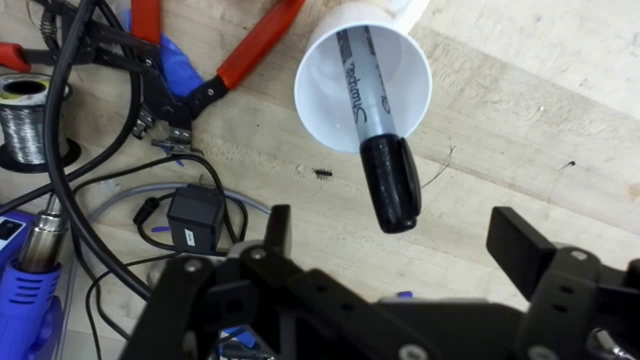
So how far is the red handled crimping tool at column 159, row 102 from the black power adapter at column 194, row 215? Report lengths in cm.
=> 9.0 centimeters
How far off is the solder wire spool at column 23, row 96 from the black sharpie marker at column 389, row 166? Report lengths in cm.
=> 24.4 centimeters
